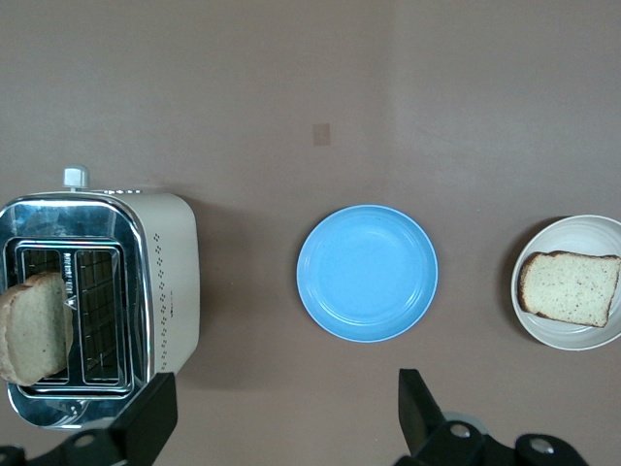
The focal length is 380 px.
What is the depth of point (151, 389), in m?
0.13
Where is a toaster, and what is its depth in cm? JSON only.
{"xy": [121, 247], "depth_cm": 36.3}
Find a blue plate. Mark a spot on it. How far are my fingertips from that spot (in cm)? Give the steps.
Where the fingertips would meet: pixel (290, 379), depth ≈ 16.4 cm
Blue plate: pixel (367, 262), depth ≈ 54.1 cm
Ahead = object depth - fingertip depth = 54.1 - 16.4 = 37.7 cm
Right of the fingertips ≈ 8.7 cm
Down from the fingertips ≈ -2.6 cm
Distance = √(ahead² + right² + down²) = √(37.7² + 8.7² + (-2.6)²) = 38.8 cm
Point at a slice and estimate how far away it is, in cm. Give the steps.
Pixel: (566, 286)
Edges: (562, 320), (573, 252)
Span in the image = √((573 - 562)² + (320 - 252)²) = 69 px
True span ≈ 10.0 cm
Depth = focal length × true span / span in the image = 380 × 10.0 / 69 = 55.1 cm
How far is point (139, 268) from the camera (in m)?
0.37
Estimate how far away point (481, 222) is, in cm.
54.0
